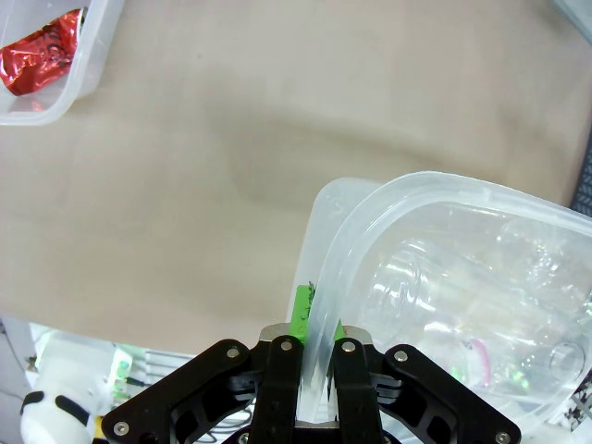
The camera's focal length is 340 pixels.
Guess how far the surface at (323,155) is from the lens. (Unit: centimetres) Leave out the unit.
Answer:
33.2
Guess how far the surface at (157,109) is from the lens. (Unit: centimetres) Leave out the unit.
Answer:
28.4
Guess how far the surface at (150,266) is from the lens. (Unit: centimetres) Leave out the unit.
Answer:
33.8
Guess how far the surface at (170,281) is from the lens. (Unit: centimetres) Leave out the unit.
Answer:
34.9
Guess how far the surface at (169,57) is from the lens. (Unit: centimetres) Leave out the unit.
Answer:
26.8
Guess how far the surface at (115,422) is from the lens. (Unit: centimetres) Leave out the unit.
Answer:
6.8
